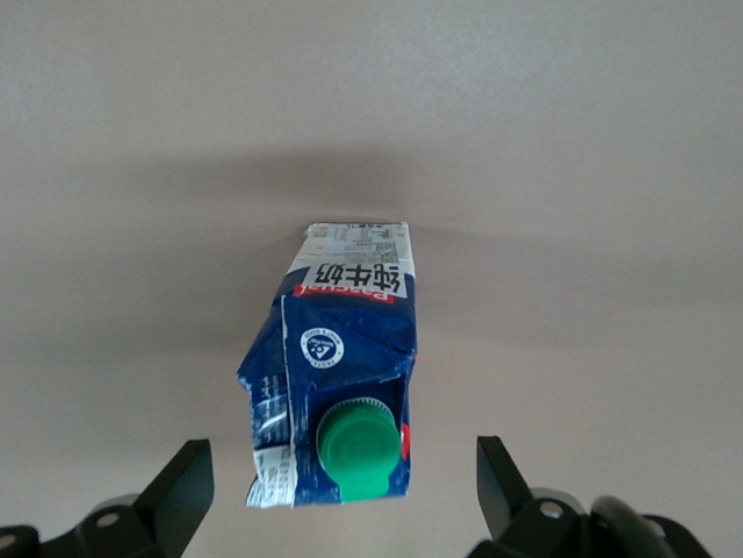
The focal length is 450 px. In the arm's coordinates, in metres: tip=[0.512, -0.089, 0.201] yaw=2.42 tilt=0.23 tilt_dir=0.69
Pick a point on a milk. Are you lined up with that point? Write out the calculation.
Milk: at (346, 350)
Spot straight below the gripper: (344, 444)
Gap right in the picture ≈ -0.001 m
Gap up in the picture ≈ 0.027 m
Picture right, in the arm's axes = (cos(yaw), sin(yaw)) = (cos(2.42), sin(2.42)) = (-0.751, 0.661)
Picture up, in the arm's axes = (-sin(yaw), cos(yaw)) = (-0.661, -0.751)
Move = gap right × picture right + gap up × picture up = -0.001 × (-0.751, 0.661) + 0.027 × (-0.661, -0.751) = (-0.017, -0.021) m
Goal = tip + move = (0.512, -0.089) + (-0.017, -0.021) = (0.495, -0.110) m
Distance to move = √((-0.017)² + (-0.021)²) = 0.027 m
Lined up (within 0.02 m)? 0.027 ≥ 0.02, so no
